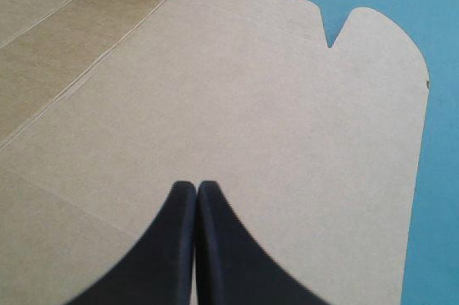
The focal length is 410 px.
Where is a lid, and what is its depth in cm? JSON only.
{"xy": [217, 106], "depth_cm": 36.2}
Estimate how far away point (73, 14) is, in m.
0.436
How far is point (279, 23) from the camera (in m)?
0.465
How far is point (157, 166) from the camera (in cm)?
31.1
